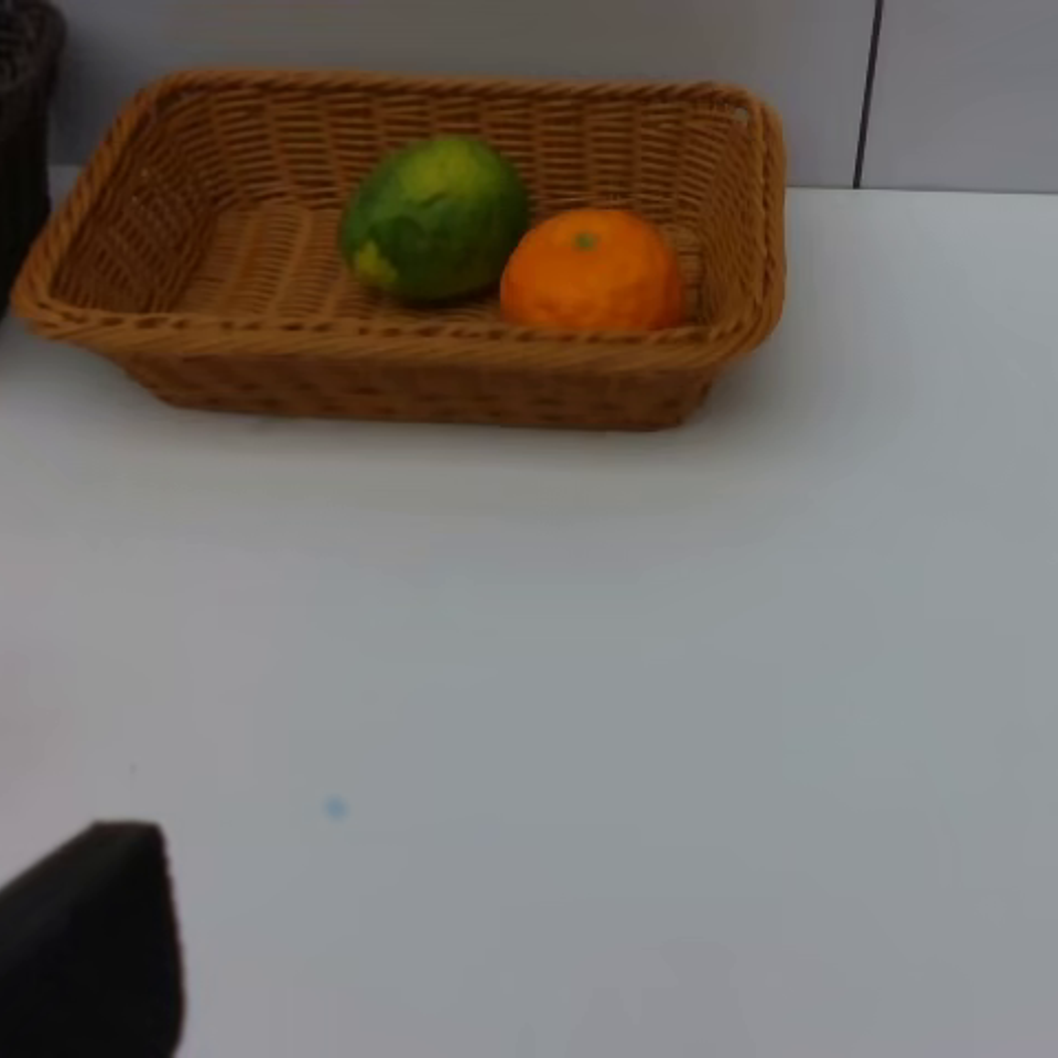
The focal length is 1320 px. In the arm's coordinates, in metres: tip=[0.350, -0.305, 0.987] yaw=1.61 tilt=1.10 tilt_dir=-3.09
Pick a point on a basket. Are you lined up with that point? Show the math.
Basket: at (411, 375)
Going straight down, the gripper lands: below the image
Error right in the image ≈ -0.100 m
Error up in the image ≈ 0.334 m
Image right, in the arm's axes = (cos(yaw), sin(yaw)) = (cos(1.61), sin(1.61)) = (-0.039, 0.999)
Image up, in the arm's axes = (-sin(yaw), cos(yaw)) = (-0.999, -0.039)
Move = error right * image right + error up * image up = -0.100 * (-0.039, 0.999) + 0.334 * (-0.999, -0.039) = (-0.330, -0.113) m
New position = tip + move = (0.350, -0.305) + (-0.330, -0.113) = (0.020, -0.418) m
Distance to move = sqrt((-0.330)^2 + (-0.113)^2) = 0.349 m
Lined up (within 0.02 m)? 0.349 >= 0.02, so no
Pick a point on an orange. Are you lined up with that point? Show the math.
Orange: at (591, 270)
Going straight down, the gripper lands: below the image
Error right in the image ≈ -0.028 m
Error up in the image ≈ 0.366 m
Image right, in the arm's axes = (cos(yaw), sin(yaw)) = (cos(1.61), sin(1.61)) = (-0.039, 0.999)
Image up, in the arm's axes = (-sin(yaw), cos(yaw)) = (-0.999, -0.039)
Move = error right * image right + error up * image up = -0.028 * (-0.039, 0.999) + 0.366 * (-0.999, -0.039) = (-0.365, -0.042) m
New position = tip + move = (0.350, -0.305) + (-0.365, -0.042) = (-0.015, -0.347) m
Distance to move = sqrt((-0.365)^2 + (-0.042)^2) = 0.367 m
Lined up (within 0.02 m)? 0.367 >= 0.02, so no
